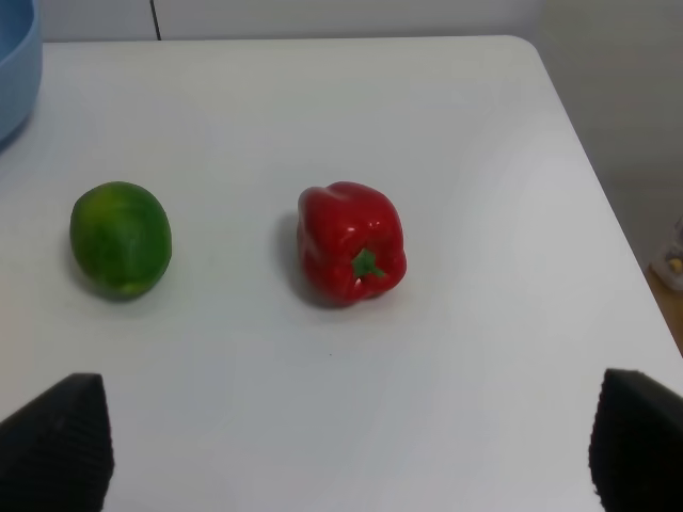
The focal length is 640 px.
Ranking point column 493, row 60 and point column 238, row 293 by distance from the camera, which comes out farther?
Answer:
point column 493, row 60
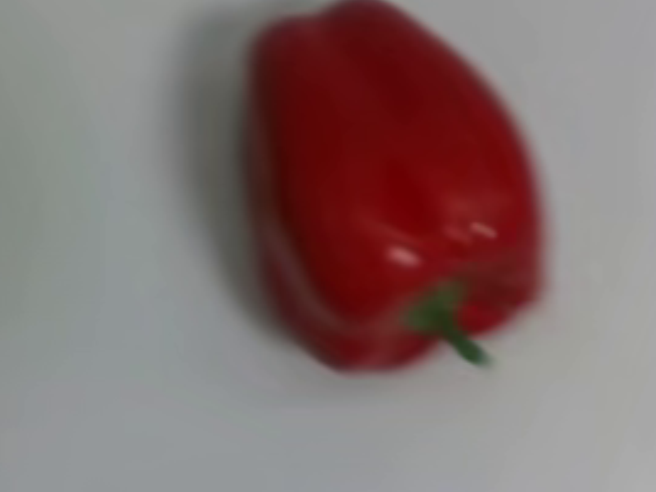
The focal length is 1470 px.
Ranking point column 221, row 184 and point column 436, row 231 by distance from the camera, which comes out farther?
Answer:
point column 221, row 184
